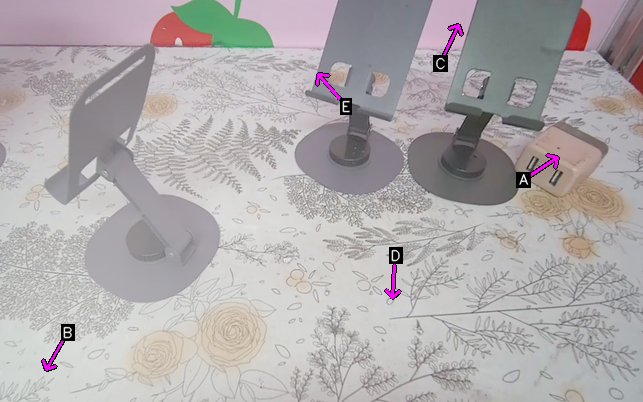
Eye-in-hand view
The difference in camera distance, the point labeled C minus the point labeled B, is 33 centimetres.
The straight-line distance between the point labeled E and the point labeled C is 30 centimetres.
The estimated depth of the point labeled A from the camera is 30 centimetres.
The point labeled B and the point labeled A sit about 35 centimetres from each other.
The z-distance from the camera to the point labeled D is 24 centimetres.
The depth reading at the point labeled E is 28 centimetres.
